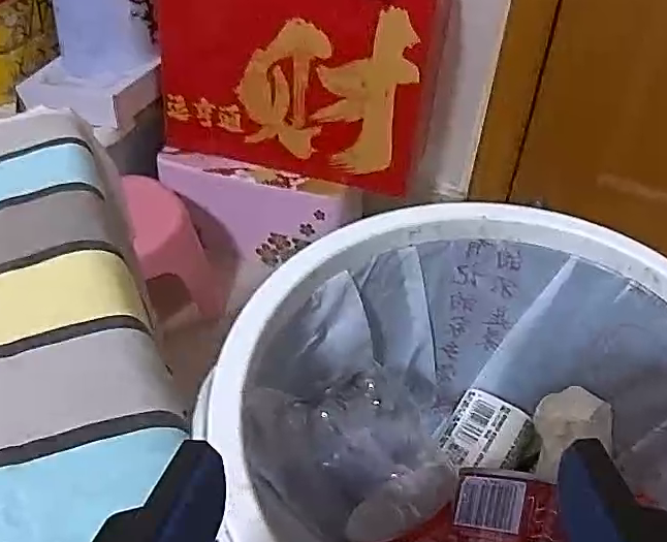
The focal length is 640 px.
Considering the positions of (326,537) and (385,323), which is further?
(385,323)

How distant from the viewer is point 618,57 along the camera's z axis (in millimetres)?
763

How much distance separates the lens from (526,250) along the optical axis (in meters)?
0.31

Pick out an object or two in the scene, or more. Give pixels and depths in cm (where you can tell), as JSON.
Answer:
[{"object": "clear crushed bottle", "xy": [343, 439]}, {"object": "pink stool", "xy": [172, 243], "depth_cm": 81.3}, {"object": "white trash bin", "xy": [240, 346], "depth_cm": 23.1}]

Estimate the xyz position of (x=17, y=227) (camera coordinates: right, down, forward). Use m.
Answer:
(-0.156, -0.022, 0.284)

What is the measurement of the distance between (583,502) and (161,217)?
2.592 ft

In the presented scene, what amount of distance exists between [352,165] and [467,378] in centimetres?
57.0

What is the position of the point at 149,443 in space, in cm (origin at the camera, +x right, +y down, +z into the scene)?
(-6.4, 5.8, 20.5)

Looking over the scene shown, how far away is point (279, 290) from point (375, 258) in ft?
0.19

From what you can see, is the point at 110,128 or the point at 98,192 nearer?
the point at 98,192

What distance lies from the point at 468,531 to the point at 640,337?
0.14m

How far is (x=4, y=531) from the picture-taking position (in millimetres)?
173

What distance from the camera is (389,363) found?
13.31 inches

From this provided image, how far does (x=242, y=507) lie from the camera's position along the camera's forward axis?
18.3 cm

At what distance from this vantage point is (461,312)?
1.094 feet

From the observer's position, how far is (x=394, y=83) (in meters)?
0.78

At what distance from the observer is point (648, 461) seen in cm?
28.7

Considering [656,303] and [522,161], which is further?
[522,161]
